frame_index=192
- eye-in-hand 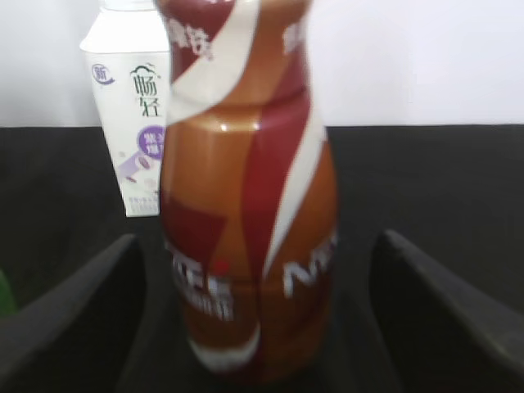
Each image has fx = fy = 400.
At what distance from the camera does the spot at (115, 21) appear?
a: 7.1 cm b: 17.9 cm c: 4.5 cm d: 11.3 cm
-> b: 17.9 cm
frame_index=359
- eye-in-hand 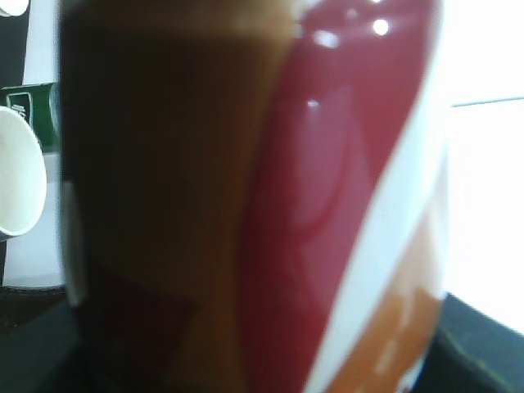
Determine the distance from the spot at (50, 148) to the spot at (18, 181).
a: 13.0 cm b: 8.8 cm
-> b: 8.8 cm
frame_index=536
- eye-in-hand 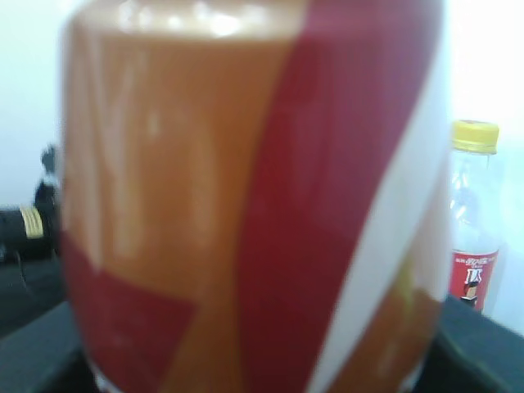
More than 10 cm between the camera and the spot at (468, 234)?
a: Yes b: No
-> a: Yes
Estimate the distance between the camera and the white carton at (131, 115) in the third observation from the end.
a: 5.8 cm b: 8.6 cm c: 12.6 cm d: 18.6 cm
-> d: 18.6 cm
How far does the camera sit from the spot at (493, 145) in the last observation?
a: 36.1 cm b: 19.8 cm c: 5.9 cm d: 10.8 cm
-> b: 19.8 cm
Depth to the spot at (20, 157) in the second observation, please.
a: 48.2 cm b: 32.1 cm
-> b: 32.1 cm
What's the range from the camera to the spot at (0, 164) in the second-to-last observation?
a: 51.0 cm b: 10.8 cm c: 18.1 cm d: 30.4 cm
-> d: 30.4 cm
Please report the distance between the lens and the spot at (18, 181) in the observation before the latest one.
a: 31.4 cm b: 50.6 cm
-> a: 31.4 cm
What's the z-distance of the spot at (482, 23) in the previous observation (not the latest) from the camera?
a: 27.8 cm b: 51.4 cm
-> b: 51.4 cm
